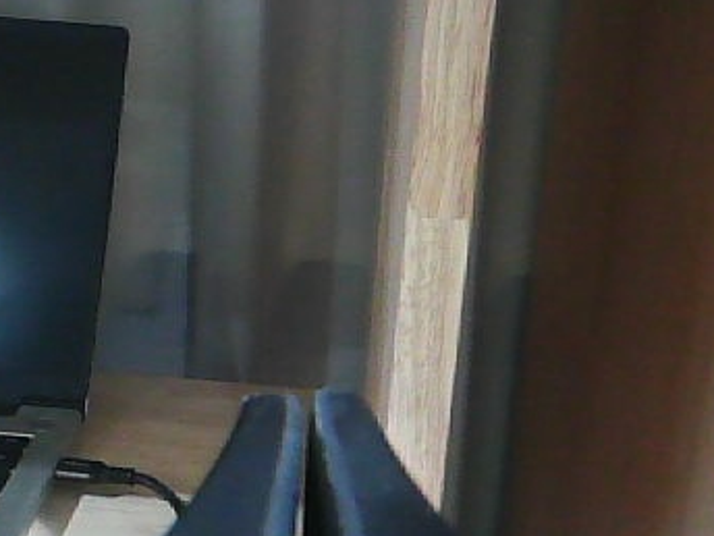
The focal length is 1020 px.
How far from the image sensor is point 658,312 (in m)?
0.52

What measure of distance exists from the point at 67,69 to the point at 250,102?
162mm

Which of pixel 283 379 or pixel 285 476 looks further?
pixel 283 379

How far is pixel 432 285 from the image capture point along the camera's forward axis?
0.31m

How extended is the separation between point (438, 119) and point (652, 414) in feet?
0.92

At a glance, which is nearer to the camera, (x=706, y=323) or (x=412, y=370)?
(x=412, y=370)

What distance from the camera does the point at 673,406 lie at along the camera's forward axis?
498mm

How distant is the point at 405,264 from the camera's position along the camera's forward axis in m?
0.31

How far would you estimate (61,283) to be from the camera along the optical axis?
0.54 meters

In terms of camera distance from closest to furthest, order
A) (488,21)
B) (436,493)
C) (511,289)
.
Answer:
(488,21) < (436,493) < (511,289)

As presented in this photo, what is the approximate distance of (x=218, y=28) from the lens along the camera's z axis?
2.213ft

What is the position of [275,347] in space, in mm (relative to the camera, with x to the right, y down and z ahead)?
(-60, 58, 749)

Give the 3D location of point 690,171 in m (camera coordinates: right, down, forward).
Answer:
(0.157, -0.046, 0.496)

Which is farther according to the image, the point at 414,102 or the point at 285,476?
the point at 414,102

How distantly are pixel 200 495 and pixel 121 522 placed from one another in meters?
0.40

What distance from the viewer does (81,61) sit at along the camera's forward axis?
1.825ft

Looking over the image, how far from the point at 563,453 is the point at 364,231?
19.8cm

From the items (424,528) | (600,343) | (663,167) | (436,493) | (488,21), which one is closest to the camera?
(424,528)

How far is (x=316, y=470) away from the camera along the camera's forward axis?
0.10 meters

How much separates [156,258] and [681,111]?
0.37m

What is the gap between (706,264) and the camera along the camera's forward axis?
1.551 ft

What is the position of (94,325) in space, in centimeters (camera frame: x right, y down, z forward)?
(-13.8, 3.0, 54.0)

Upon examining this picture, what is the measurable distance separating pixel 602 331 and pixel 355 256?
19.1 centimetres
